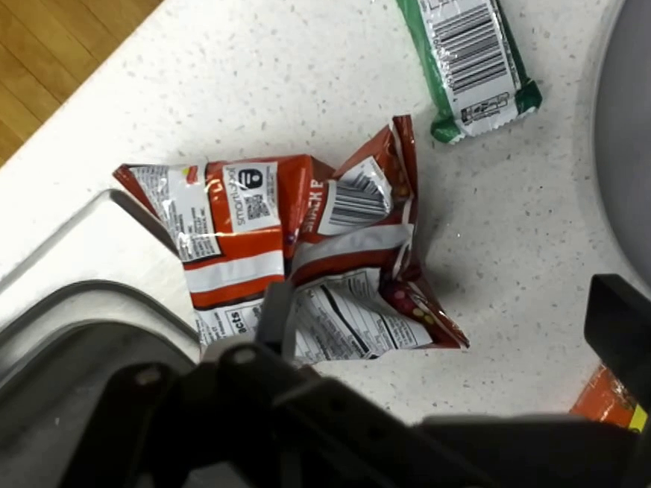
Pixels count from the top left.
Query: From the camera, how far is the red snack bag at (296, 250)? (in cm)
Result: about 23cm
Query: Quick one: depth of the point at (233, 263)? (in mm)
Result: about 235mm
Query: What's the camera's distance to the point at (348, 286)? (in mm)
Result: about 254mm
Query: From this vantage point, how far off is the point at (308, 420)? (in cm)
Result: about 9cm
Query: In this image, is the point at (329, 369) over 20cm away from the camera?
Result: yes
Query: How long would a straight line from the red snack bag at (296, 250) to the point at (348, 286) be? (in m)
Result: about 0.04m
